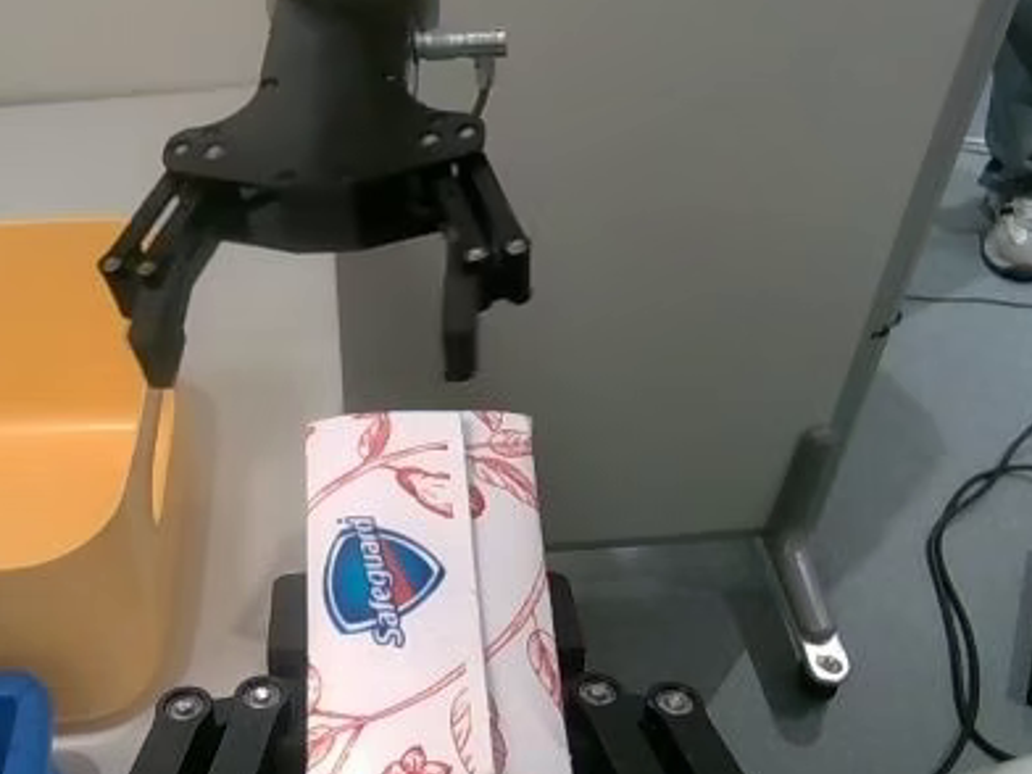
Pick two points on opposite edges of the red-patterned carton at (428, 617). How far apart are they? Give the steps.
Actual span ≈ 3.4 cm
Edges: (308, 624), (548, 611)
Span in the image = sqrt((548 - 308)^2 + (624 - 611)^2) = 240 px
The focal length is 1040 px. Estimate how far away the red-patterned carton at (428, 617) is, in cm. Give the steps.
Depth = focal length * actual span / span in the image = 1040 * 3.4 / 240 = 14.7 cm
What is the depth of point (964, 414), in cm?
158.0
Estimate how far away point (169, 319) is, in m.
0.274
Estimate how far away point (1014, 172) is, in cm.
171.4
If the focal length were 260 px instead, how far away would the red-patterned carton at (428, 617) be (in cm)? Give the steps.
Depth = focal length * actual span / span in the image = 260 * 3.4 / 240 = 3.7 cm
